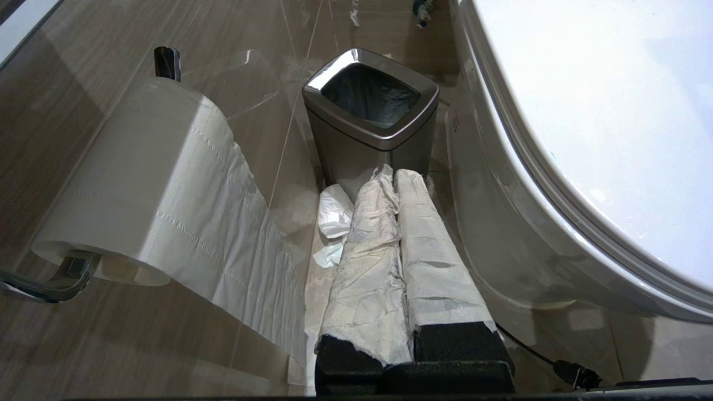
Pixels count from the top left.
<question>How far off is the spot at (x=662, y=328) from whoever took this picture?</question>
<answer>Around 701 millimeters.</answer>
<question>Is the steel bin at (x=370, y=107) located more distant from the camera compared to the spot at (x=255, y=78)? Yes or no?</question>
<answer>Yes.</answer>
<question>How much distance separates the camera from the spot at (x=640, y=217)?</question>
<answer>Around 324 millimeters.</answer>
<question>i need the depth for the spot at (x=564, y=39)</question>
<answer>Around 442 millimeters.</answer>
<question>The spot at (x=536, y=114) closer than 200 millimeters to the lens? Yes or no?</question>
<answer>No.</answer>
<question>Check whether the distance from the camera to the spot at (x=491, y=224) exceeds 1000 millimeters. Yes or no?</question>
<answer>No.</answer>
